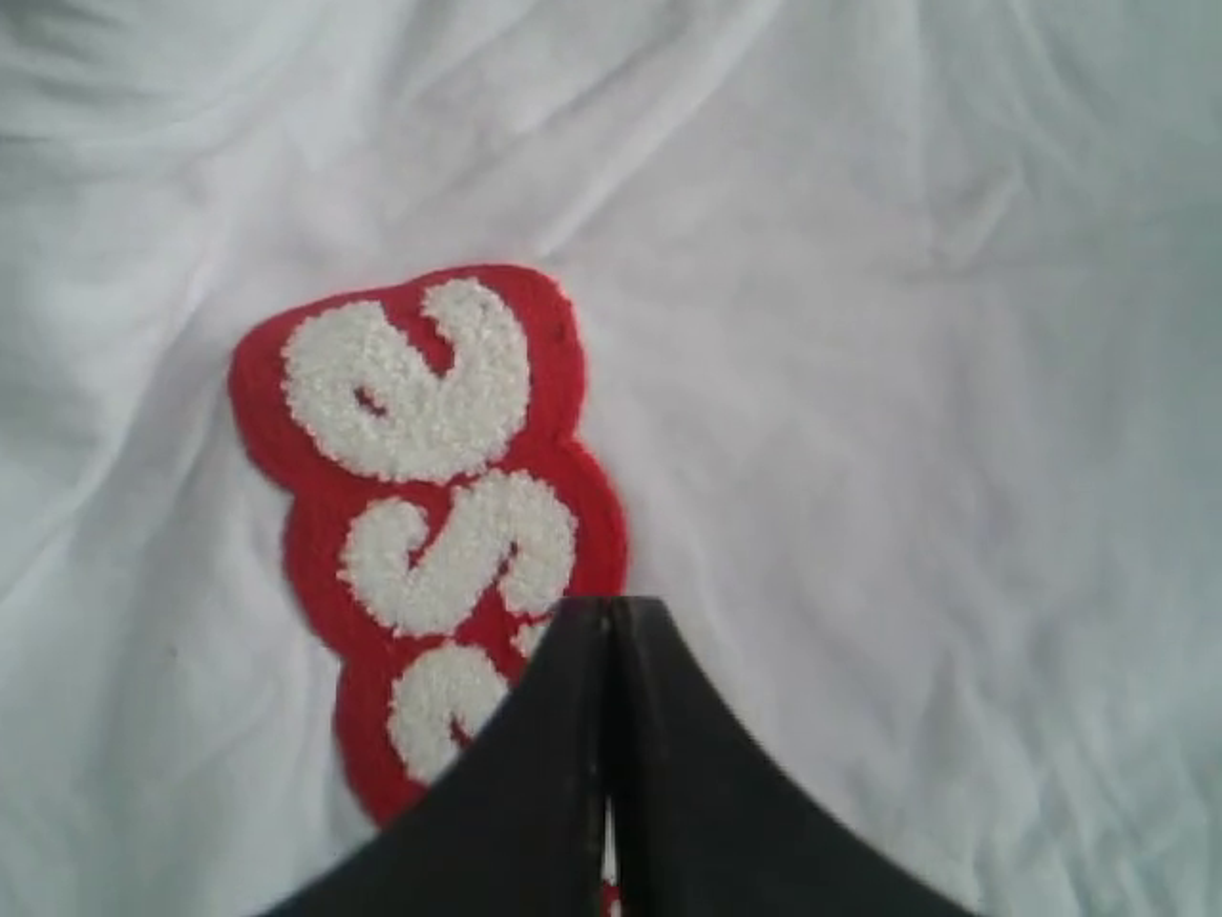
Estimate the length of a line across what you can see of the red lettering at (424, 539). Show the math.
True size ≈ 6.4 cm
Endpoints: (291, 580), (609, 483)
Size in pixels = √((609 - 291)² + (580 - 483)²) = 332 px
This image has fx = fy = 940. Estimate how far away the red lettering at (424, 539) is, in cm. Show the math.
Depth = focal length · true size / size in pixels = 940 · 6.4 / 332 = 18.1 cm
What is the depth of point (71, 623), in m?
0.19
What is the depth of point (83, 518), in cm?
17.5
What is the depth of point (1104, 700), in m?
0.21
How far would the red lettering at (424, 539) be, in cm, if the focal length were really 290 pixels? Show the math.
Depth = focal length · true size / size in pixels = 290 · 6.4 / 332 = 5.6 cm
